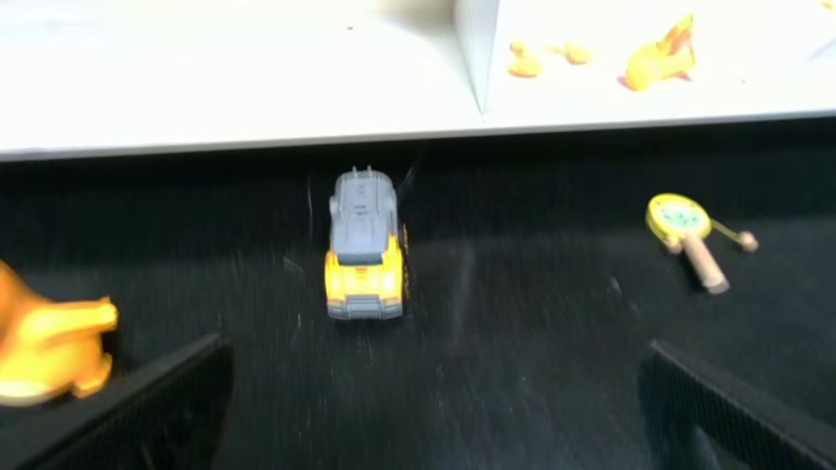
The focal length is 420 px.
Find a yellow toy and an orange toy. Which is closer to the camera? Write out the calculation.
Yellow toy: pixel (660, 60), depth ≈ 35.7 cm
Orange toy: pixel (54, 359), depth ≈ 27.1 cm
Comparison: 27.1 < 35.7
Closer to the camera: orange toy
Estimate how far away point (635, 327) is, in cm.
33.3
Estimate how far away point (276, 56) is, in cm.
40.9
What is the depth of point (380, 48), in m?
0.42
